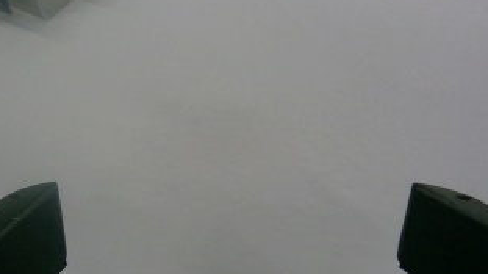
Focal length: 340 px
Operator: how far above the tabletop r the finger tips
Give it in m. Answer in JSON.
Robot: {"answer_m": 0.052}
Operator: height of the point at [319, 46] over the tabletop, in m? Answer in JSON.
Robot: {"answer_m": 0.000}
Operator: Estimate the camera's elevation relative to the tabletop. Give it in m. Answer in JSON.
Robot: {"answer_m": 0.153}
